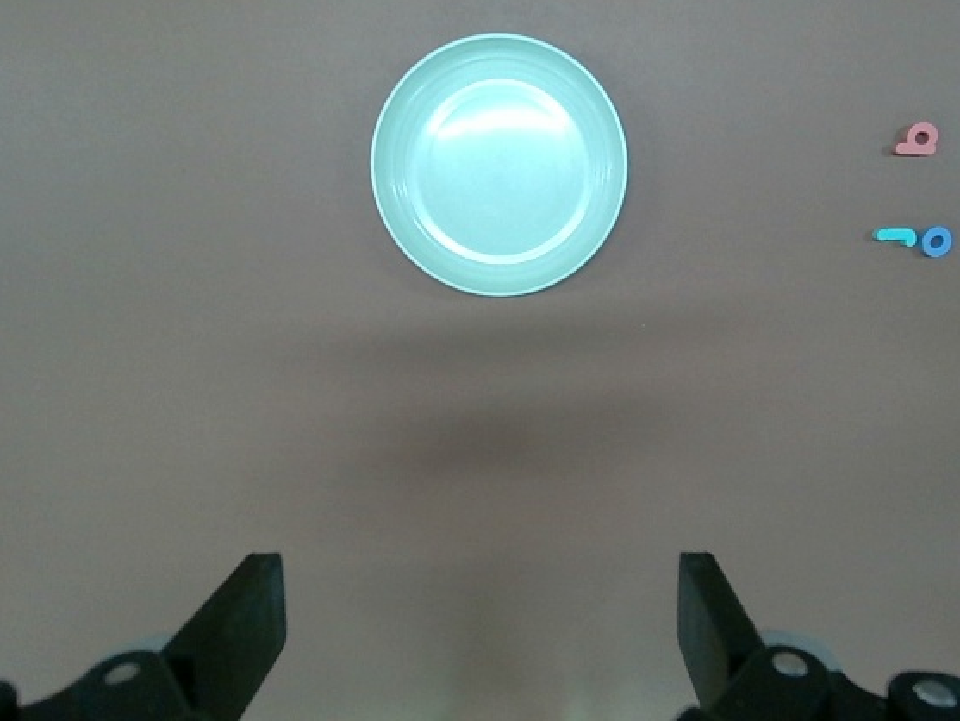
Figure out the distance from the fingertips to the green plate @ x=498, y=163.
40.9 cm
